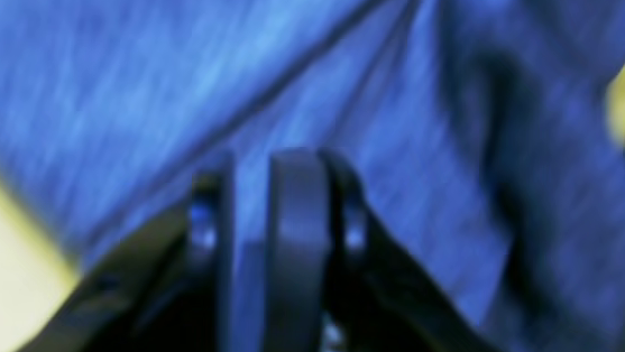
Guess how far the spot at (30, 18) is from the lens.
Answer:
Approx. 6 inches.
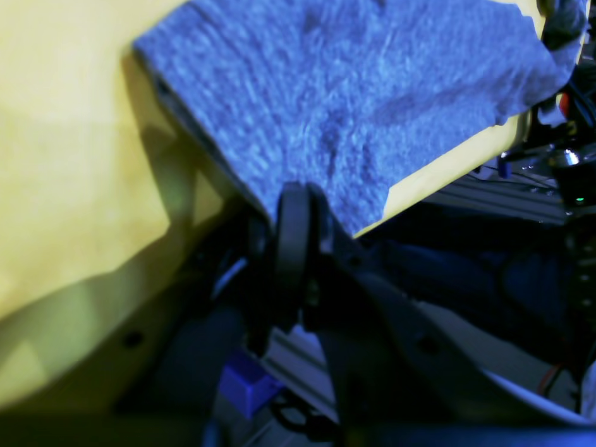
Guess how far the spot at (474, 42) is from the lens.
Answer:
Approx. 7 inches.
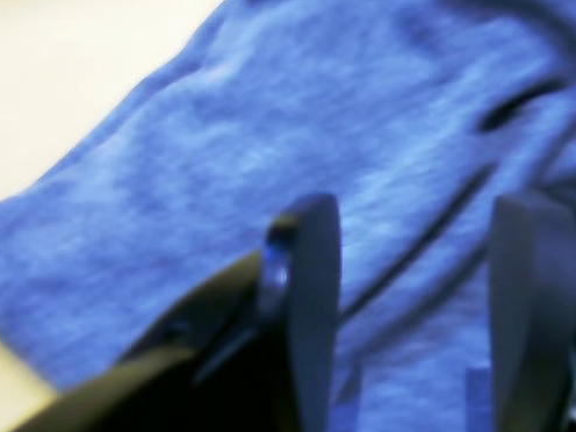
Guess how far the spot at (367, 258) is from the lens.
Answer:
Approx. 7 inches.
